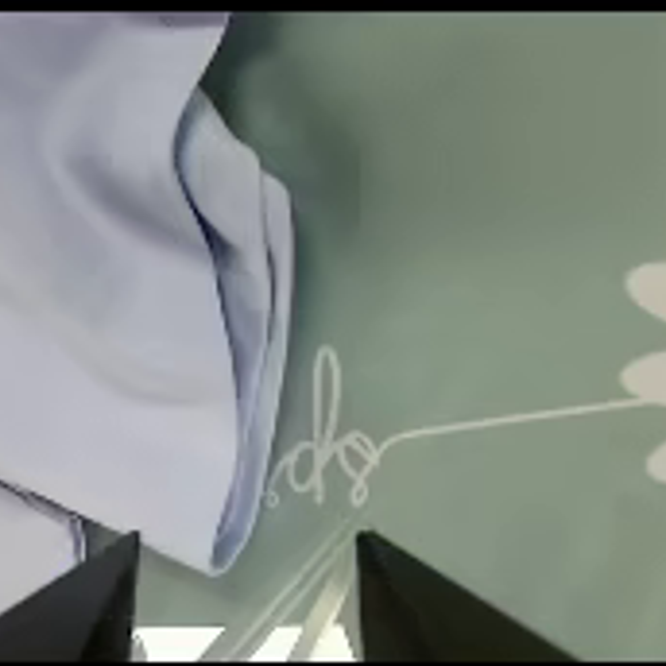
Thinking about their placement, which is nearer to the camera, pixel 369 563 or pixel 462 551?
pixel 369 563

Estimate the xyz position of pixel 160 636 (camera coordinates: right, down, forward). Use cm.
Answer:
(-6.2, 10.9, 31.0)

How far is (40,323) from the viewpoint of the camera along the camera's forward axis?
0.283 m

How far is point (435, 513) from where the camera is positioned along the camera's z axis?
0.819 ft

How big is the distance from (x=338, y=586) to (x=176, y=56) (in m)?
0.160

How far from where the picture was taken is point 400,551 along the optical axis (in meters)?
0.181

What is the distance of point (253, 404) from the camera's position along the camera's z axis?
26.0 centimetres

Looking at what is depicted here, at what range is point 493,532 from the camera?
24.4 cm

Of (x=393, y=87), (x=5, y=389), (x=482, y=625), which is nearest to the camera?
(x=482, y=625)

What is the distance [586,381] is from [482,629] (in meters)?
0.094

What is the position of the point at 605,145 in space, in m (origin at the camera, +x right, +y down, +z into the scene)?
(0.059, -0.041, 0.204)

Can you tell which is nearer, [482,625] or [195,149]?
[482,625]

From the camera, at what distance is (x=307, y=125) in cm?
22.9

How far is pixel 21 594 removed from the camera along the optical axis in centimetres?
32.9

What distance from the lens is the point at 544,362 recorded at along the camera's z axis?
22.3cm

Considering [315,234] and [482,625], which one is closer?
[482,625]

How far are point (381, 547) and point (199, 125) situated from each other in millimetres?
122

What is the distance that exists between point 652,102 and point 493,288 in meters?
0.053

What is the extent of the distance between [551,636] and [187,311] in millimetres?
136

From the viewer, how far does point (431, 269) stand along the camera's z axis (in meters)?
0.228

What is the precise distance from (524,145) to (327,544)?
0.129 metres

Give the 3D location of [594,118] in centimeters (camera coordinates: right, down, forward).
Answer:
(5.6, -4.6, 20.3)

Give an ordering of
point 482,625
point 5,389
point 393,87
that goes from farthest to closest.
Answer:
1. point 5,389
2. point 393,87
3. point 482,625
